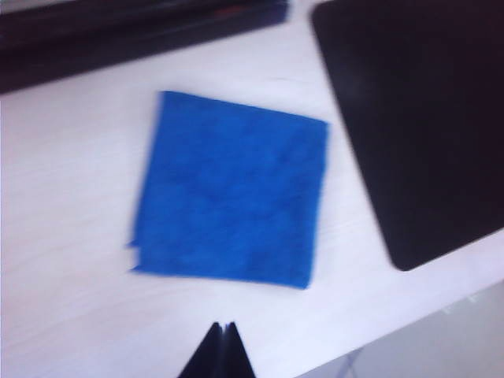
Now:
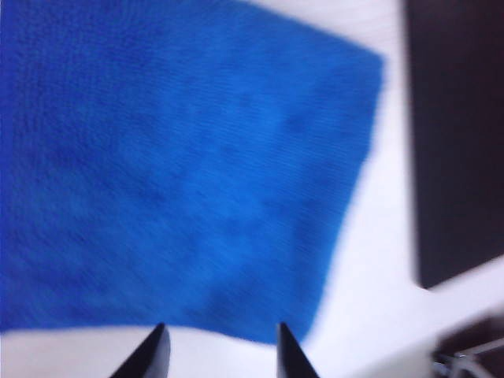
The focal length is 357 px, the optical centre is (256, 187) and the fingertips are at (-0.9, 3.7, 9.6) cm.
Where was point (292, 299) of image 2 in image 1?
[296, 258]
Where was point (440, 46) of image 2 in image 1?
[361, 114]
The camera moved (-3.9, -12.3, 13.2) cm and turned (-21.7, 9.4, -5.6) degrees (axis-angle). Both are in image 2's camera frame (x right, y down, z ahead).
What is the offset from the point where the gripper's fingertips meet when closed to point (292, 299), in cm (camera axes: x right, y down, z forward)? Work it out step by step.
In image 1: (296, 258)
Lens distortion: small
Without the rotation = (296, 258) rotated by (21.7, -9.4, 5.6) degrees = (236, 122)
Parallax in y = 122 - 299 = -177 px
Pixels from centre = 122 - 187 = -65 px
Depth = (focal length · move down - pixels from centre · move ahead) / parallax = (357 · (-12.3) - (-65) · 13.2) / (-177) = (-4391.1 - (-858)) / (-177) = -3533.1 / (-177) = 20.0 cm
Right of the camera = (x - centre x) · depth / focal length = (292 - 256) · 20.0 / 357 = 2.0 cm
Down from the camera = (y - centre y) · depth / focal length = (299 - 187) · 20.0 / 357 = 6.3 cm
From the fingertips = (right, down, depth) - fingertips = (2.0, 6.3, 20.0) - (-0.9, 3.7, 9.6) = (2.9, 2.6, 10.4) cm
If I closed now, would that point be between the fingertips? no
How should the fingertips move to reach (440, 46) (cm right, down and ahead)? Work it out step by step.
In image 1: (361, 114)
Lens distortion: small
Without the rotation = (361, 114) rotated by (21.7, -9.4, 5.6) degrees = (325, -31)
Parallax in x = 325 - 440 = -115 px
Pixels from centre = 325 - 256 = 69 px
Depth = (focal length · move right - pixels from centre · move ahead) / parallax = (357 · (-3.9) - 69 · 13.2) / (-115) = (-1392.3 - 910.8) / (-115) = -2303.1 / (-115) = 20.0 cm
Right of the camera = (x - centre x) · depth / focal length = (440 - 256) · 20.0 / 357 = 10.3 cm
Down from the camera = (y - centre y) · depth / focal length = (46 - 187) · 20.0 / 357 = -7.9 cm
From the fingertips = (right, down, depth) - fingertips = (10.3, -7.9, 20.0) - (-0.9, 3.7, 9.6) = (11.2, -11.6, 10.4) cm
If I closed now, would that point be between the fingertips? no
